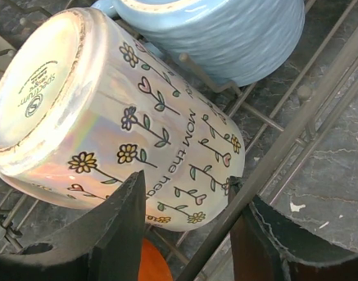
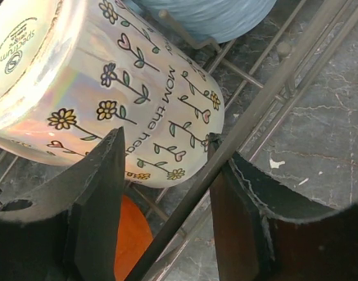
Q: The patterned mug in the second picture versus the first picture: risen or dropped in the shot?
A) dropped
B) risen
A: B
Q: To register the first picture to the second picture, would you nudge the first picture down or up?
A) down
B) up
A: B
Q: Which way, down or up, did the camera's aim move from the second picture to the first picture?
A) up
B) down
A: A
